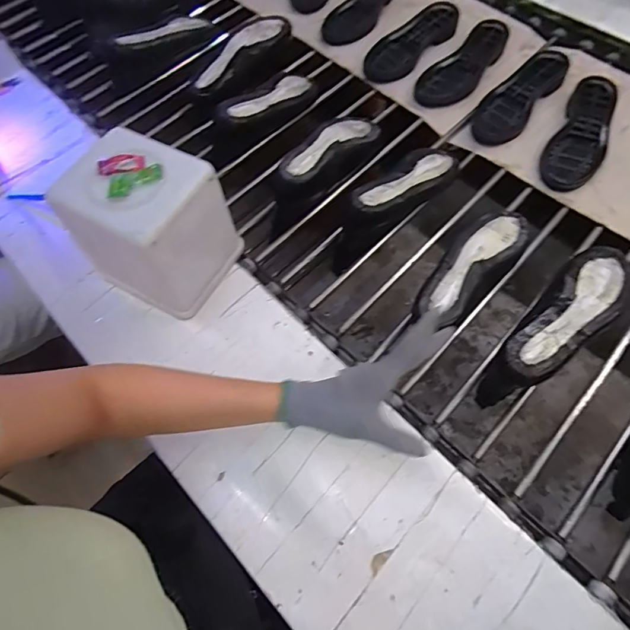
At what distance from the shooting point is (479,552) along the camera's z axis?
45.0cm

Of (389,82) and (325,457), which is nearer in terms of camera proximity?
(325,457)

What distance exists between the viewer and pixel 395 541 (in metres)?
0.46

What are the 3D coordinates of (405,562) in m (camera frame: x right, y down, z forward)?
(0.092, 0.253, 0.450)

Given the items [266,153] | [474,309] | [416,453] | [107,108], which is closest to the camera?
[416,453]

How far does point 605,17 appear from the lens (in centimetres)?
85.6

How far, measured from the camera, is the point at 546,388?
72.8cm

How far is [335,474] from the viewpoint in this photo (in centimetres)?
48.7

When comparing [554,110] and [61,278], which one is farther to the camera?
[554,110]

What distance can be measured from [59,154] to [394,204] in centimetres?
57.1

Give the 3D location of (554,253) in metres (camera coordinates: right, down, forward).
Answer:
(0.428, -0.110, 0.788)

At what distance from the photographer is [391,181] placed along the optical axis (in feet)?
2.09

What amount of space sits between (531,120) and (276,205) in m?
0.47

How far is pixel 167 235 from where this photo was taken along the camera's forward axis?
1.584 ft

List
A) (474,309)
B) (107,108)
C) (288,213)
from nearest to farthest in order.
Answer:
(474,309)
(288,213)
(107,108)

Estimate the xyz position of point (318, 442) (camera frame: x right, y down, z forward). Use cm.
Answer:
(0.4, 14.6, 50.2)

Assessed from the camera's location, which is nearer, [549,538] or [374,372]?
[374,372]

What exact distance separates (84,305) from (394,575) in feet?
1.69

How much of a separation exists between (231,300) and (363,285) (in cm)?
33.5

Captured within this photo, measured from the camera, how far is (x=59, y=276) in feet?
2.10

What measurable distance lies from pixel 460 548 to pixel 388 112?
0.71 m

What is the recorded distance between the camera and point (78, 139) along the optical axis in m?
0.76

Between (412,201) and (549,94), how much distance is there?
0.38 m
